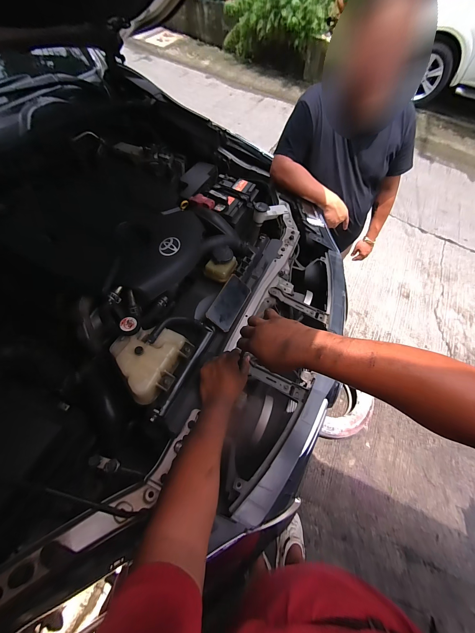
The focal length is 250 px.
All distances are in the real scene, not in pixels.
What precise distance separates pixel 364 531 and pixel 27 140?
2.248 metres

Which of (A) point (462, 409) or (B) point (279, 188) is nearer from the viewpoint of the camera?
(A) point (462, 409)

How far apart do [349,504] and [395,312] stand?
1458 millimetres

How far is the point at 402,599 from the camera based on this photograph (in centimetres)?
116.9

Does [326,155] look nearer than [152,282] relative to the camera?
No

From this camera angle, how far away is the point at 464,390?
0.865ft

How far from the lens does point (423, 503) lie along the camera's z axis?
57.36 inches

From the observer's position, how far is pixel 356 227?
45.40 inches

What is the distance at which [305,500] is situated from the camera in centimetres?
133.9

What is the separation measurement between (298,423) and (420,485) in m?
1.518

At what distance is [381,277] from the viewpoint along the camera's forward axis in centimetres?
224.1

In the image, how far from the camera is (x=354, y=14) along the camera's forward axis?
788mm

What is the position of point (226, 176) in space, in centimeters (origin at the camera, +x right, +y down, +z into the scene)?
(-4.5, -60.5, 107.7)

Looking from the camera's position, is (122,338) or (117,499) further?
(122,338)

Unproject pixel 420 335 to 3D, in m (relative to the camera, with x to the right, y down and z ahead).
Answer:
(1.462, 0.151, 1.994)

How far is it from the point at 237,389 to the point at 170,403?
15.3 cm

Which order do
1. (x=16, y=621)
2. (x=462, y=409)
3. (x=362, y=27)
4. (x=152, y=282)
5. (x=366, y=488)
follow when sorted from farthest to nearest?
(x=366, y=488)
(x=362, y=27)
(x=152, y=282)
(x=16, y=621)
(x=462, y=409)

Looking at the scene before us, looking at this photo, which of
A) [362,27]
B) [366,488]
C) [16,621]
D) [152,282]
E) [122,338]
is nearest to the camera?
[16,621]

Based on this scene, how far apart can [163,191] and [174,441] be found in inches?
30.92

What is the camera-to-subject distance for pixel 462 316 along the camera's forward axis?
2120 mm

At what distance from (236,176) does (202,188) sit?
19.9cm

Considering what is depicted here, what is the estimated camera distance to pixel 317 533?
4.140 feet

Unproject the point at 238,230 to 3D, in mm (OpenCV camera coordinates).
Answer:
(2, -371, 1073)
